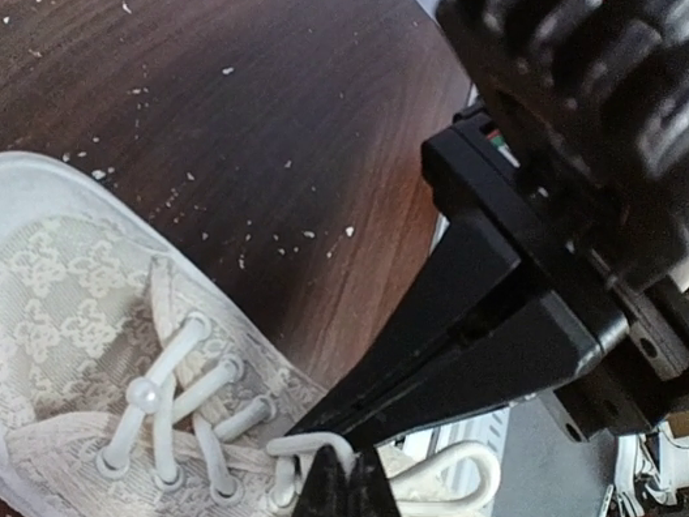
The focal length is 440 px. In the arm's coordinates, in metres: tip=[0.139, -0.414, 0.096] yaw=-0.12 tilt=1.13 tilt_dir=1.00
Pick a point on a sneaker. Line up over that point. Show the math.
Sneaker: at (106, 389)
Spot straight below the gripper: (299, 466)
Error right in the picture ≈ -0.046 m
Error up in the picture ≈ 0.016 m
Picture right, in the arm's axes = (cos(yaw), sin(yaw)) = (cos(-0.12), sin(-0.12)) = (0.993, -0.120)
Picture up, in the arm's axes = (-sin(yaw), cos(yaw)) = (0.120, 0.993)
Move = error right × picture right + error up × picture up = -0.046 × (0.993, -0.120) + 0.016 × (0.120, 0.993) = (-0.044, 0.021) m
New position = tip + move = (0.139, -0.414) + (-0.044, 0.021) = (0.095, -0.393) m
Distance to move = √((-0.044)² + 0.021²) = 0.049 m
Lined up to begin with (within 0.02 m)? 0.049 ≥ 0.02, so no
